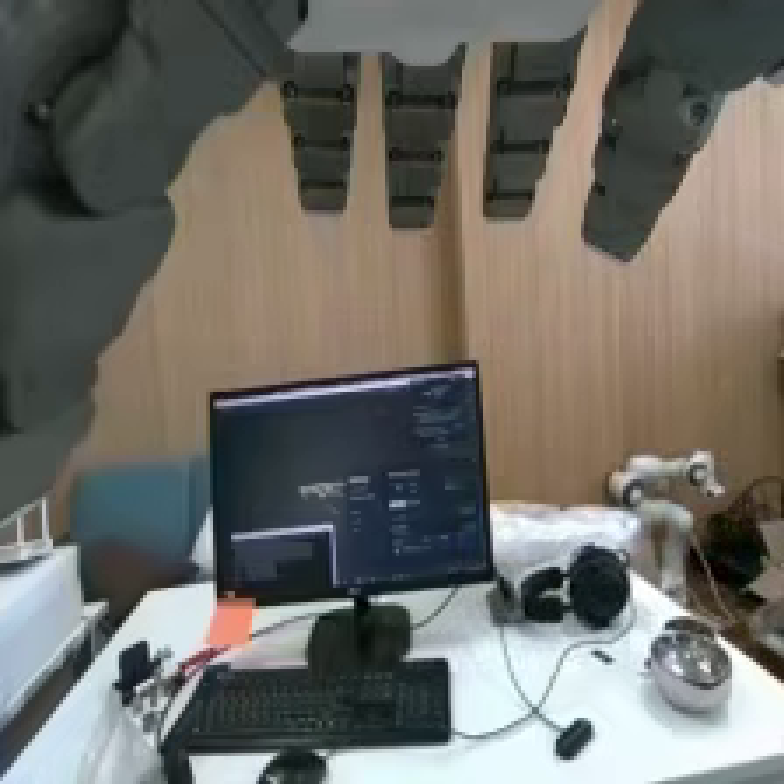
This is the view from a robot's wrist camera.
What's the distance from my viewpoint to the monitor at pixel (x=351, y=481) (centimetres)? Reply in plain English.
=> 94.4 cm.
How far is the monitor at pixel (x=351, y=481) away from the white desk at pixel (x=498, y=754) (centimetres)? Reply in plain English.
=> They're about 43.7 cm apart.
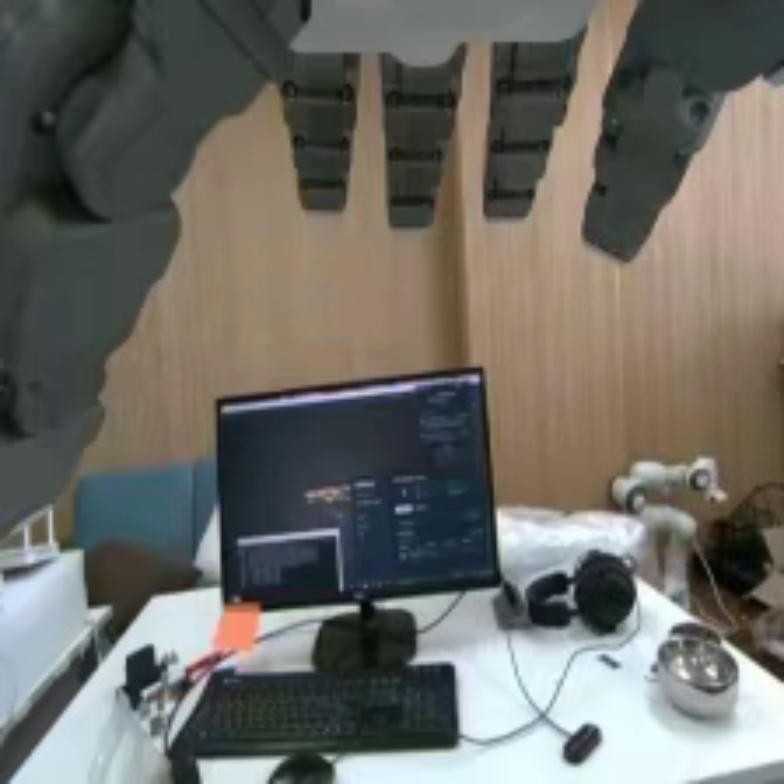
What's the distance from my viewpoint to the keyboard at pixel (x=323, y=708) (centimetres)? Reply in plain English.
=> 77.9 cm.
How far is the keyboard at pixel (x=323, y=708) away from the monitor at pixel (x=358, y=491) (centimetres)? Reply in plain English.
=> They're about 29.6 cm apart.
